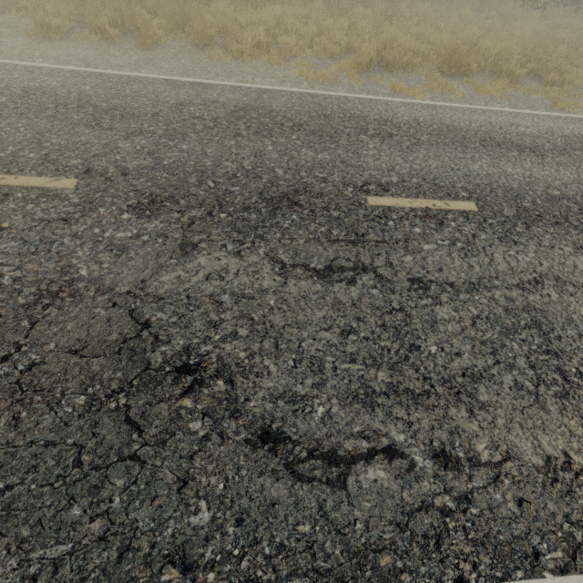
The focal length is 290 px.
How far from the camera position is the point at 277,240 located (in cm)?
318

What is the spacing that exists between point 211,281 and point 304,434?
1.56 metres

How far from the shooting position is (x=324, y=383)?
236cm

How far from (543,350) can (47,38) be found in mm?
10621

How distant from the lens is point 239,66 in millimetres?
6676

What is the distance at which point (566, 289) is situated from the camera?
126 inches

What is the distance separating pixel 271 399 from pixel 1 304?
239cm

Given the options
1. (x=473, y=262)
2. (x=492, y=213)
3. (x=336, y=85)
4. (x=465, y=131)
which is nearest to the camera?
(x=473, y=262)

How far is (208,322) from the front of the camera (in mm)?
2543

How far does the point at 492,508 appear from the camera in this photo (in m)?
2.01

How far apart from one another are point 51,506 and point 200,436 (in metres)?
0.92

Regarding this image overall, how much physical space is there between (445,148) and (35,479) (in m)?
6.25

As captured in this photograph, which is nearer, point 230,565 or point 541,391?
point 230,565

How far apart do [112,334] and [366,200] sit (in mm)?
3162

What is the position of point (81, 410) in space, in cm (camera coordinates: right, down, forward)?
(-149, 85, 207)

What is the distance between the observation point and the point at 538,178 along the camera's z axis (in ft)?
14.8

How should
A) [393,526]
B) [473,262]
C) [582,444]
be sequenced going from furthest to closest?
[473,262]
[582,444]
[393,526]

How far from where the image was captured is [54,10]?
6.60 metres

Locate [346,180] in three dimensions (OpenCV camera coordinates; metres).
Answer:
(0.75, -1.50, 3.96)

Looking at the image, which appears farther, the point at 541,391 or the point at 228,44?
the point at 228,44

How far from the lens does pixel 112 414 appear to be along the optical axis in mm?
2076

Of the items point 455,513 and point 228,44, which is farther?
point 228,44

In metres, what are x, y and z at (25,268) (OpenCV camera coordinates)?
(-2.42, -0.21, 2.65)
